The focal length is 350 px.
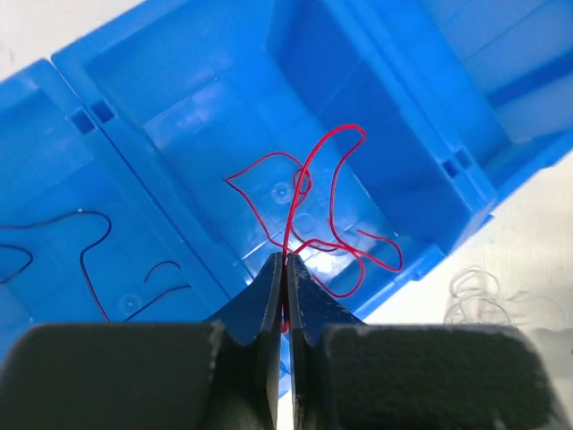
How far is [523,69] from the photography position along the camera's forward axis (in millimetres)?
286

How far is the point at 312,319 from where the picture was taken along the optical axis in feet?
0.261

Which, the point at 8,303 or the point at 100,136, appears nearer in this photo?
the point at 100,136

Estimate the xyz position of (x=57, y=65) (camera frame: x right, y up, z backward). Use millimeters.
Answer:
(-113, 76, -170)

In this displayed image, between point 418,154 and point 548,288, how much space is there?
244mm

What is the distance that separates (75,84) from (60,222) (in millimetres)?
137

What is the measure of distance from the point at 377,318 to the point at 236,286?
0.580ft

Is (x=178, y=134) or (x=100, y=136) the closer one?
(x=100, y=136)

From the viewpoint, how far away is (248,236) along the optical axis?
0.292 metres

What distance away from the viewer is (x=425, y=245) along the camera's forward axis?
27.0cm

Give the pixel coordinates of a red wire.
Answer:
[331, 179]

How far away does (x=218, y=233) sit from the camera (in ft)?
0.940

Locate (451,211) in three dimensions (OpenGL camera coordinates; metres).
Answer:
(0.104, 0.006, -0.223)

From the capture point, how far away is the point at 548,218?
346mm

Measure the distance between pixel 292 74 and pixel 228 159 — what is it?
87 mm

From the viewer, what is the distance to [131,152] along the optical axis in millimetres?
176

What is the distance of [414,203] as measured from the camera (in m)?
0.256
